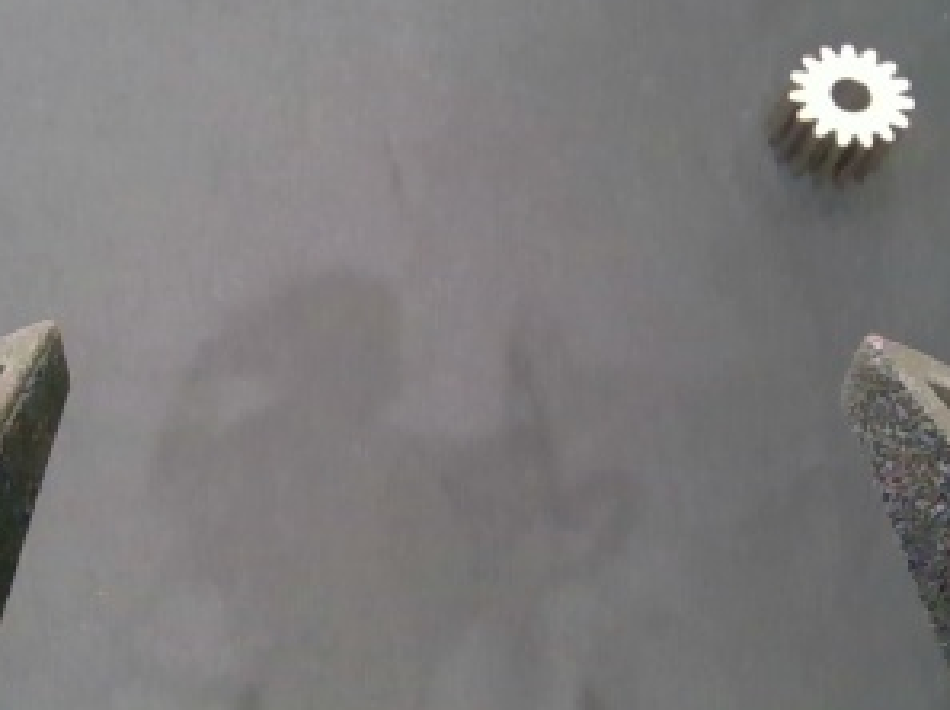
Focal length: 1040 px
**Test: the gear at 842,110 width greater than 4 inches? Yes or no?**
no

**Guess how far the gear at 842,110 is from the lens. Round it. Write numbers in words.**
fifteen inches

